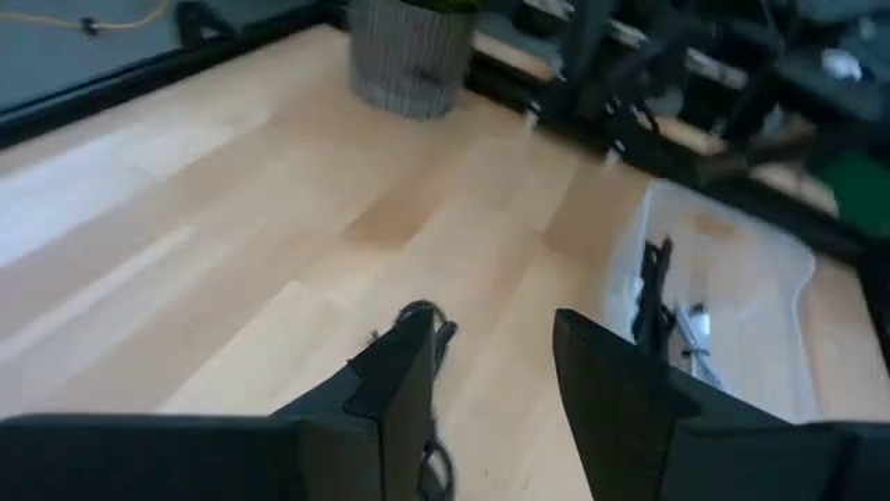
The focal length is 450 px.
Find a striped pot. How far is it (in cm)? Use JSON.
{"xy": [412, 41], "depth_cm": 43.4}
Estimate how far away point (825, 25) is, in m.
0.775
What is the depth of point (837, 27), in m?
0.799
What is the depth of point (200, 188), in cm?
36.0
